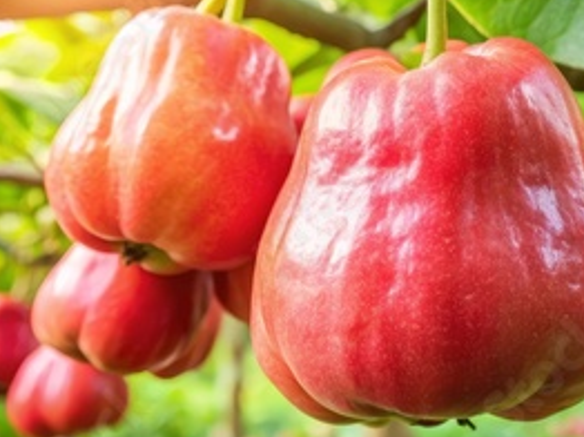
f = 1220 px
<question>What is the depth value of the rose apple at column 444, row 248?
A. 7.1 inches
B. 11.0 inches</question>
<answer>A</answer>
